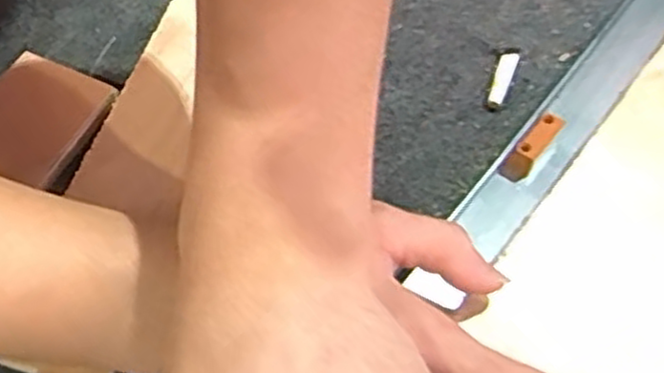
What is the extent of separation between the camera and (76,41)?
0.434 meters

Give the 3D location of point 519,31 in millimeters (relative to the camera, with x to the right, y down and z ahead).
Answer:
(111, -93, 446)

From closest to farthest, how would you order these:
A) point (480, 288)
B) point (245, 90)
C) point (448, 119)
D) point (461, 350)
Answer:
point (245, 90), point (461, 350), point (480, 288), point (448, 119)

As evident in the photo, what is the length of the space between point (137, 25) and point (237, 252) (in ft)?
0.863

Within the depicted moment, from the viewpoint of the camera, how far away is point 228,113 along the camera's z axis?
0.222 metres

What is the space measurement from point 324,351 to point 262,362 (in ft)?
0.060

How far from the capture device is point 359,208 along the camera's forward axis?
0.237 metres

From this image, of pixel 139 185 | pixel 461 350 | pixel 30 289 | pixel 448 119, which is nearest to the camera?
pixel 30 289

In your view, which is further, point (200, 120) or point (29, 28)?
point (29, 28)

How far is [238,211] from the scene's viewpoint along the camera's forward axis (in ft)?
0.740

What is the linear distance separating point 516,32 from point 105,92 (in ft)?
0.791

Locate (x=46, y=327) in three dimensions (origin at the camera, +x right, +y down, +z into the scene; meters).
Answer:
(-0.099, 0.049, 0.252)

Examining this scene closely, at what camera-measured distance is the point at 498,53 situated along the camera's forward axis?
43.4 cm

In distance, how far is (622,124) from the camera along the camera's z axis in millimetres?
400

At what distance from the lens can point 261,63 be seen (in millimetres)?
218

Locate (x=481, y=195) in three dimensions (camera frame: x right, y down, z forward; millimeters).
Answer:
(75, 4, 385)

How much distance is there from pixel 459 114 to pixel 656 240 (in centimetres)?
11.5

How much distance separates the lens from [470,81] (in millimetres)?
425

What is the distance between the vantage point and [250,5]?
21.8 cm

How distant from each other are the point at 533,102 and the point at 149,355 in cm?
25.3

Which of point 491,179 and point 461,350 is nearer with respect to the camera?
point 461,350

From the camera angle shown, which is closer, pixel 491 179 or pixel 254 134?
pixel 254 134
